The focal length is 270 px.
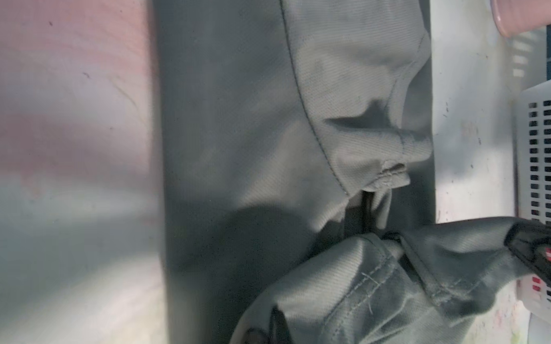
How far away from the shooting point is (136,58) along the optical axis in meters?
0.11

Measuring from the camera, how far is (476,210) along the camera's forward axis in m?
0.31

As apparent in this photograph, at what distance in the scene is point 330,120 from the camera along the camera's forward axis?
14.5cm

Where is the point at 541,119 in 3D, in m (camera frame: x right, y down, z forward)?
(0.325, -0.061, 0.340)

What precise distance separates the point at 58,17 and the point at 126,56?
24mm

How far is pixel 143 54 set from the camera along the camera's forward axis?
110mm

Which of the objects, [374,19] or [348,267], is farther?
[374,19]

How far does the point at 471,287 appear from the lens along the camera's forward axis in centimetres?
15.6

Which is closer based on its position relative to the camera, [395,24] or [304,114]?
[304,114]

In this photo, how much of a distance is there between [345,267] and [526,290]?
41.8 cm

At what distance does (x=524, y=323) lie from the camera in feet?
1.41

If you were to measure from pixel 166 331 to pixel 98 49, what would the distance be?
11.5 cm

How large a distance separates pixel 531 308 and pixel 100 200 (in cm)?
52.9

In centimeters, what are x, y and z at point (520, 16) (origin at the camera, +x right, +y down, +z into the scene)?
(28.2, -16.9, 31.8)

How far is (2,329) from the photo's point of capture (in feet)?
0.29

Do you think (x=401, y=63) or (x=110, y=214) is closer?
(x=110, y=214)

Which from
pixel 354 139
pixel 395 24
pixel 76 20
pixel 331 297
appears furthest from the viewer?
pixel 395 24

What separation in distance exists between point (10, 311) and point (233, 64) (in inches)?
4.75

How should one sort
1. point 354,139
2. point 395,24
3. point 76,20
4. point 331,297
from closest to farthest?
point 76,20 → point 331,297 → point 354,139 → point 395,24

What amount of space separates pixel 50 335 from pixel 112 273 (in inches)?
1.05

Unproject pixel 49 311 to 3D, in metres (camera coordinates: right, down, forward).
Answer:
(-0.083, 0.048, 0.096)

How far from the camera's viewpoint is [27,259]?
0.302 ft

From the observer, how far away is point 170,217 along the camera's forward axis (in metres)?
0.12
